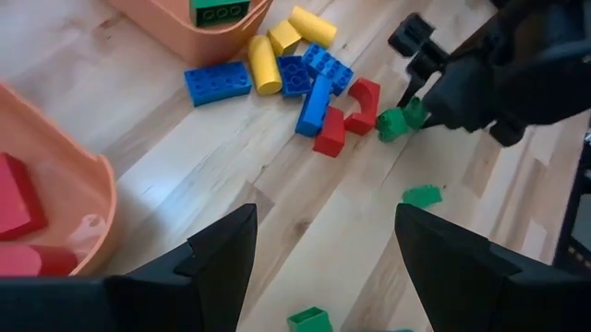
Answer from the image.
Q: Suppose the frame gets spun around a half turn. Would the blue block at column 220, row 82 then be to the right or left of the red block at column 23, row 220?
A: left
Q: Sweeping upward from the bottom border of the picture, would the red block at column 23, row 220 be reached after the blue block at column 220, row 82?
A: no
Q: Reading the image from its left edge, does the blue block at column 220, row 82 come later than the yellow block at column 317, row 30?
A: no
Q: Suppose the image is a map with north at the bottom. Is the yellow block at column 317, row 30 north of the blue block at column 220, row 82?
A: no
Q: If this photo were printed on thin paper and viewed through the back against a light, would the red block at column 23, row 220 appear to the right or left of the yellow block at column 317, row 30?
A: right
